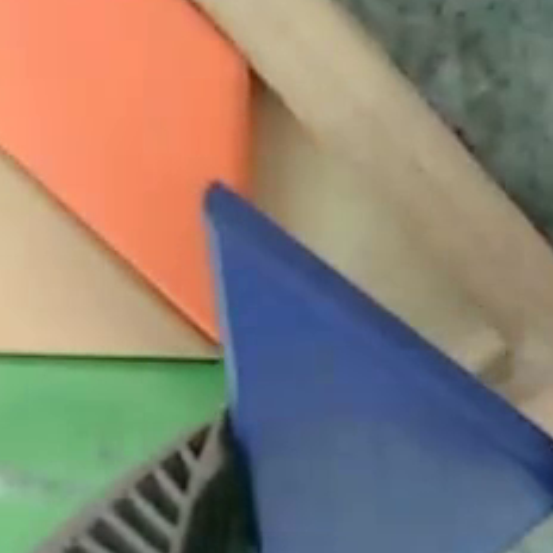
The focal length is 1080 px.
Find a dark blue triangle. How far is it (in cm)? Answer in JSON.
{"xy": [401, 475], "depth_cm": 11.1}
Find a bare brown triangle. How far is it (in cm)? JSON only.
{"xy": [15, 277], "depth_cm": 11.1}
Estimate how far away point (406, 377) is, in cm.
10.6
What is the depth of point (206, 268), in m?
0.11
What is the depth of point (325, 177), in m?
0.11
